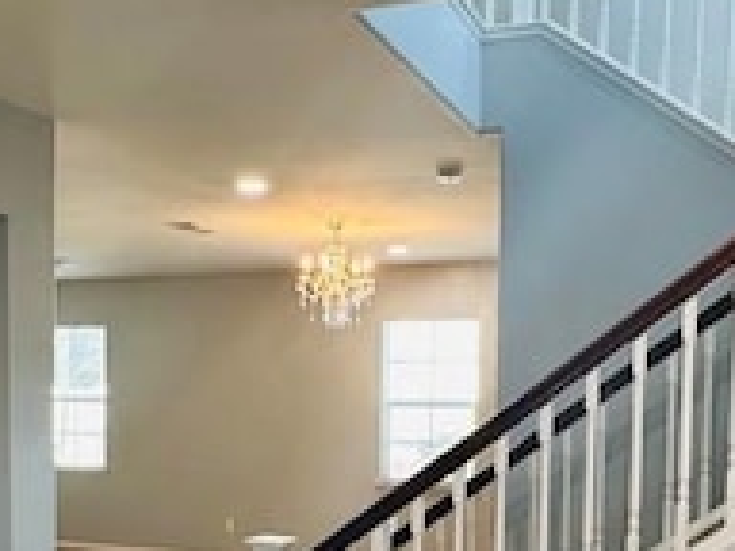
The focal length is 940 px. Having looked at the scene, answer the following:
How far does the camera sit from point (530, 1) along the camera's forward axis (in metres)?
4.21

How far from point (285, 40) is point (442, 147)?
1490mm

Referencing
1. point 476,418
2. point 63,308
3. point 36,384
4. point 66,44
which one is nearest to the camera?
point 66,44

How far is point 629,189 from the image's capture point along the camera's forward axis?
3.94m

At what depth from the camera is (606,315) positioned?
392 cm

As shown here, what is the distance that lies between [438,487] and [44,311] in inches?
74.3

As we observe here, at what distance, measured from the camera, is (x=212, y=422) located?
7.97 m

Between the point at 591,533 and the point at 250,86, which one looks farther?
the point at 250,86

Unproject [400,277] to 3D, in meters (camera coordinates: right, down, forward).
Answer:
(0.25, 0.05, 7.87)

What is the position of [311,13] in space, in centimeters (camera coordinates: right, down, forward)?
(-16, -73, 277)

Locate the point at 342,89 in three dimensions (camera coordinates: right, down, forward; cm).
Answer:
(-10, -65, 348)

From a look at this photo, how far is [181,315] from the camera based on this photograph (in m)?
8.25

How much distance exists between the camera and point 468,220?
6101 millimetres

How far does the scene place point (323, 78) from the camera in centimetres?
335

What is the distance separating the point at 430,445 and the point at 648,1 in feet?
14.2

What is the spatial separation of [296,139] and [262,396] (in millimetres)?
4137

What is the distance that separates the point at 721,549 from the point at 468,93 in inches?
95.1

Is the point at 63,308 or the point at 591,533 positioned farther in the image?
the point at 63,308

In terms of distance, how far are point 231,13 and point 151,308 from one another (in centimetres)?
591

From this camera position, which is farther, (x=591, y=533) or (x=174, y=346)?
(x=174, y=346)

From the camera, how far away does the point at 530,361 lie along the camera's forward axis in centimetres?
403

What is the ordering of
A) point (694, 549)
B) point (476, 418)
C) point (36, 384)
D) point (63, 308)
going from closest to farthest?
point (694, 549), point (36, 384), point (476, 418), point (63, 308)

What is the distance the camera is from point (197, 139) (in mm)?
4098
